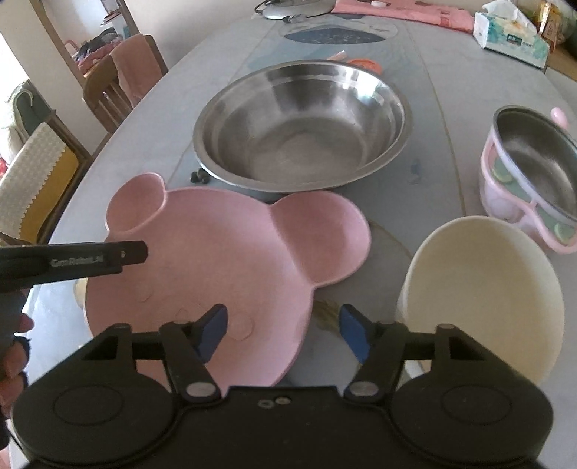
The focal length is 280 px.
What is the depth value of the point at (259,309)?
around 7.4 inches
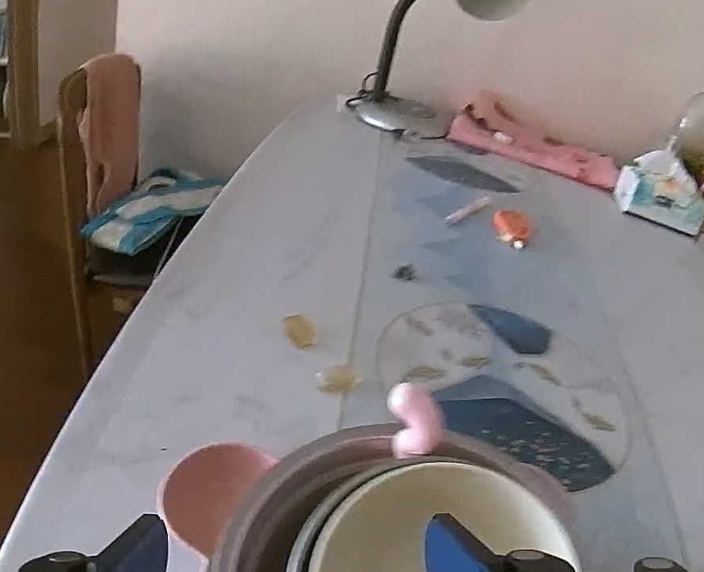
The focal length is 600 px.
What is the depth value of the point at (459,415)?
around 18.7 inches
